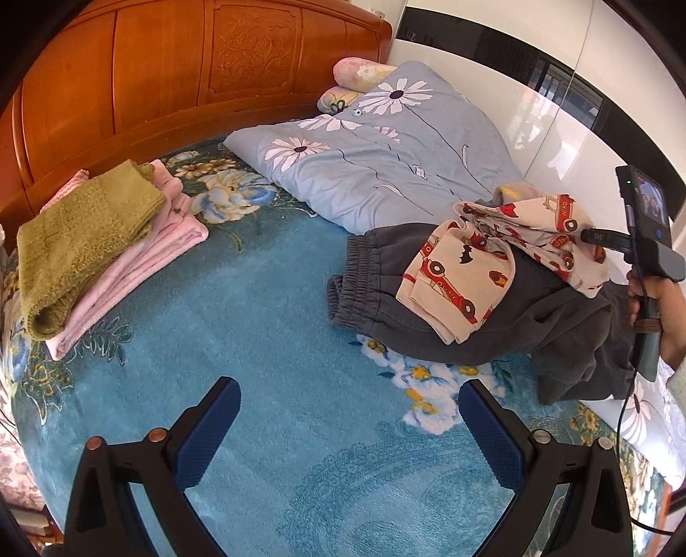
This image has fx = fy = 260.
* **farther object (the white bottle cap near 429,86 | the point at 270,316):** not in frame
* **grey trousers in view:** true
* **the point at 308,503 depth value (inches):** 7.6
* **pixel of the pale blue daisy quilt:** 385,158
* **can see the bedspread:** true
